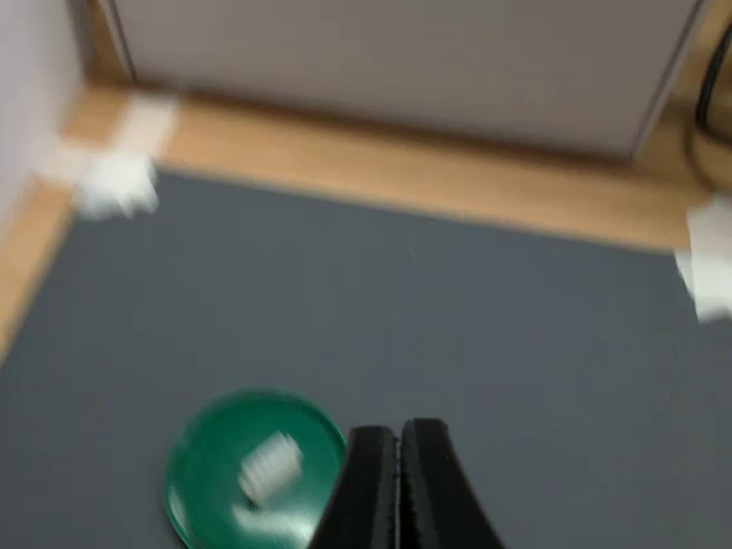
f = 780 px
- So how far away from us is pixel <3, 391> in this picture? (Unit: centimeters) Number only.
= 39.5
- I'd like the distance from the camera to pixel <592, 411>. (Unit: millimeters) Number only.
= 401
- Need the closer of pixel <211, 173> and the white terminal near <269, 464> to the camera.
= white terminal near <269, 464>
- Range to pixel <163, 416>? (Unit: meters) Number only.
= 0.390
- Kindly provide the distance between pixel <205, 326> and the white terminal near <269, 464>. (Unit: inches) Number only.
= 3.5
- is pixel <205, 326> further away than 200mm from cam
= yes
